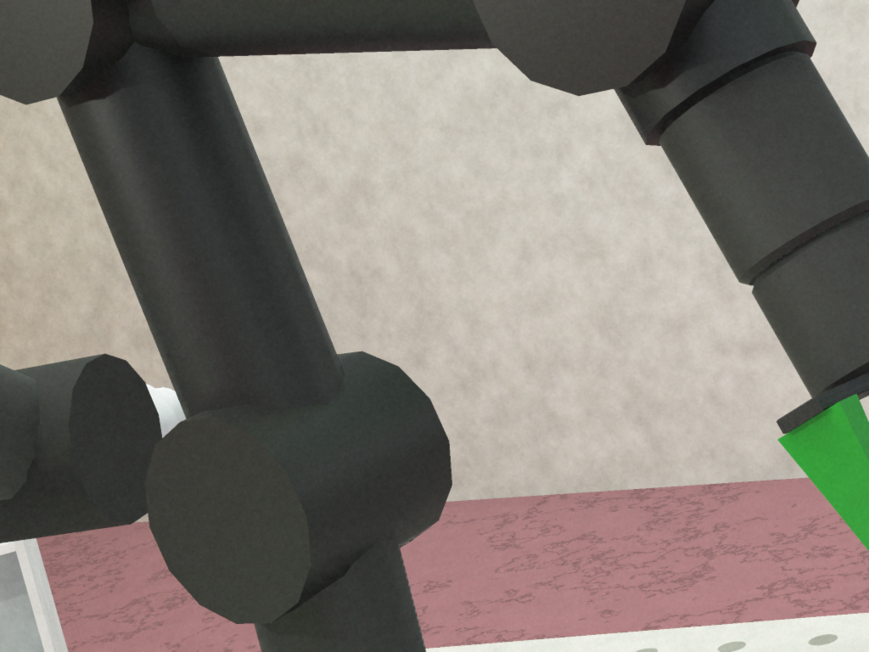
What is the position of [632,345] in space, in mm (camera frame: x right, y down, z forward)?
(402, 40, 4265)

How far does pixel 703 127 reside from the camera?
80.2 cm

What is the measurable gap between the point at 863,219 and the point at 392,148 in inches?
145.67

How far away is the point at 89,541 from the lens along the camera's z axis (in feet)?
16.820

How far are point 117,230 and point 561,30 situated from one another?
10.41 inches

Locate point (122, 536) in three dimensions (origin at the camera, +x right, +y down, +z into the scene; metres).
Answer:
(-0.754, 0.510, 5.084)

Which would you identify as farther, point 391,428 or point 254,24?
point 391,428

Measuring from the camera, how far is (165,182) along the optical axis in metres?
0.957

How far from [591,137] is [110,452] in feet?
9.723

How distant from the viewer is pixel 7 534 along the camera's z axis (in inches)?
52.00

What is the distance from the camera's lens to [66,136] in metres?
4.988

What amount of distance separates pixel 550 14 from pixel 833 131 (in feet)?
0.386

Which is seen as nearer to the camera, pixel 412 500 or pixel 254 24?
pixel 254 24

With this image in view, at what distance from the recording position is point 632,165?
4153mm

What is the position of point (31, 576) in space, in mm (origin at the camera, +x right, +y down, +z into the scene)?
(-424, 263, 2214)

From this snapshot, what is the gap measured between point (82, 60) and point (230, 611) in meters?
0.261

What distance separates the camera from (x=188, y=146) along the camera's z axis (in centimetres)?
95.8

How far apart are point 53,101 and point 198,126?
4.120 meters

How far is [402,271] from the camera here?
14.893 feet

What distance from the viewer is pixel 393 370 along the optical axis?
1014 millimetres
